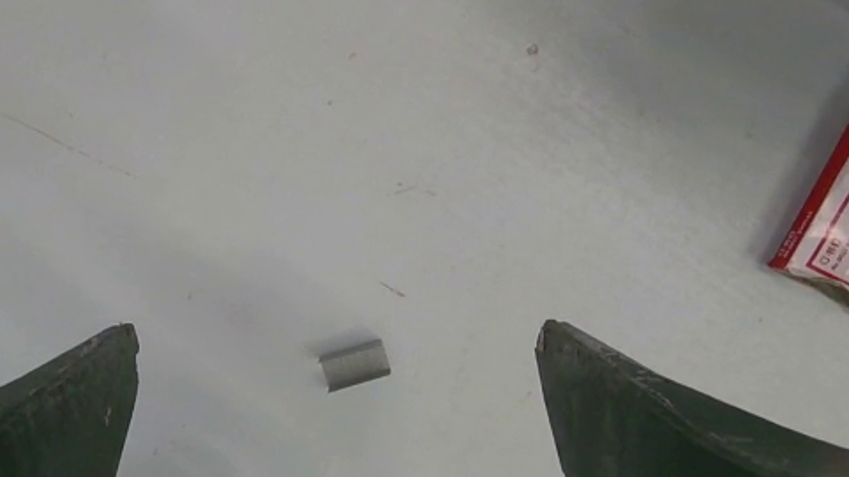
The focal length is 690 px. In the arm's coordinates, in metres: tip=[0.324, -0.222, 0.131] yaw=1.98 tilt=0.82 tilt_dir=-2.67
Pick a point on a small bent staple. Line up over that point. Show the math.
Small bent staple: pixel (355, 366)
Going straight down, the gripper lands at: (360, 260)
Offset right in the image ≈ -0.002 m
Offset up in the image ≈ -0.043 m
Image right, in the arm's axes = (cos(yaw), sin(yaw)) = (cos(1.98), sin(1.98)) = (-0.398, 0.917)
Image up, in the arm's axes = (-sin(yaw), cos(yaw)) = (-0.917, -0.398)
Move = offset right * image right + offset up * image up = -0.002 * (-0.398, 0.917) + (-0.043) * (-0.917, -0.398) = (0.040, 0.015) m
Goal = tip + move = (0.324, -0.222) + (0.040, 0.015) = (0.364, -0.207) m
Distance to move = sqrt(0.040^2 + 0.015^2) = 0.043 m
Lined up already (within 0.02 m)? 0.043 >= 0.02, so no
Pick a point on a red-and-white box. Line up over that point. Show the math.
Red-and-white box: pixel (841, 242)
Going straight down, the gripper lands at: (360, 260)
Offset right in the image ≈ 0.173 m
Offset up in the image ≈ 0.007 m
Image right, in the arm's axes = (cos(yaw), sin(yaw)) = (cos(1.98), sin(1.98)) = (-0.398, 0.917)
Image up, in the arm's axes = (-sin(yaw), cos(yaw)) = (-0.917, -0.398)
Move = offset right * image right + offset up * image up = 0.173 * (-0.398, 0.917) + 0.007 * (-0.917, -0.398) = (-0.075, 0.156) m
Goal = tip + move = (0.324, -0.222) + (-0.075, 0.156) = (0.249, -0.066) m
Distance to move = sqrt((-0.075)^2 + 0.156^2) = 0.173 m
Lined up already (within 0.02 m)? 0.173 >= 0.02, so no
